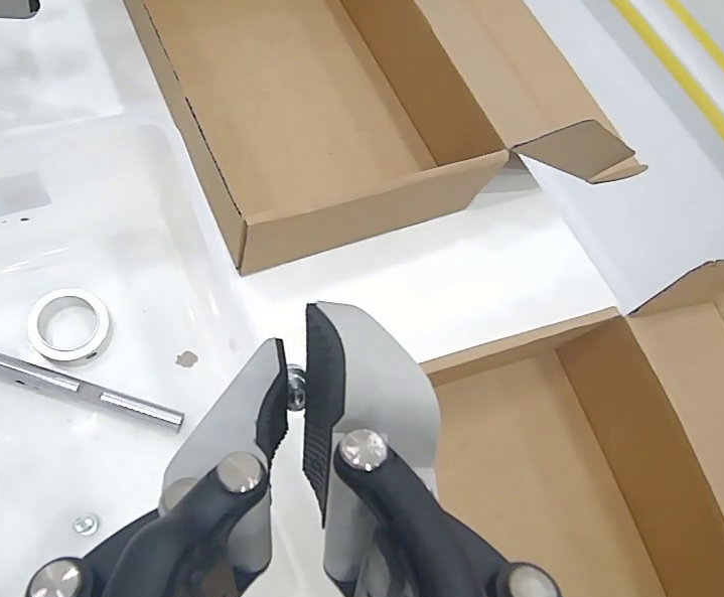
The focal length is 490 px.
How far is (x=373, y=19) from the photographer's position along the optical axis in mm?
455

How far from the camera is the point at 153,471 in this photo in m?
0.282

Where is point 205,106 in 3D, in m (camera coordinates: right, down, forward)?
(-0.131, -0.158, 0.390)

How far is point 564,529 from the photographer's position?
349mm

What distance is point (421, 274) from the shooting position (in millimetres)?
393

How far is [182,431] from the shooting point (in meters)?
0.295

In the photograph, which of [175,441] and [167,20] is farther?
[167,20]

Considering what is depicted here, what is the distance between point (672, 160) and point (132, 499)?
1.790 meters

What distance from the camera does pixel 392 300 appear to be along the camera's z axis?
37.7cm

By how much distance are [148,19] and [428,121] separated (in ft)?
0.795

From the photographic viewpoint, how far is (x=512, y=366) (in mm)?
386

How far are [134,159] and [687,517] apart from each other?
43.3cm

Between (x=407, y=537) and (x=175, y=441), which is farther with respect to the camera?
(x=175, y=441)

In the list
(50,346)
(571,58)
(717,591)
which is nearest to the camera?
(50,346)

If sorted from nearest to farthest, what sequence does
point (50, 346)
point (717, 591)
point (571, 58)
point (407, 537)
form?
point (407, 537)
point (50, 346)
point (717, 591)
point (571, 58)

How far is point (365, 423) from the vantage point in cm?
9.6

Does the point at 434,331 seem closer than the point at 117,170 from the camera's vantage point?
No

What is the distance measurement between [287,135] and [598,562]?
40.3 cm

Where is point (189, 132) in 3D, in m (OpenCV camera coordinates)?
(-0.125, -0.118, 0.337)

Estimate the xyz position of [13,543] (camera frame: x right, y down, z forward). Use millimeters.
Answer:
(-197, 140, 246)

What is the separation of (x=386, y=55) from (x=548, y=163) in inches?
7.04

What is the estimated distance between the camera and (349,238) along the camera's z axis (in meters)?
0.369

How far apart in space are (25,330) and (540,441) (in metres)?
0.369
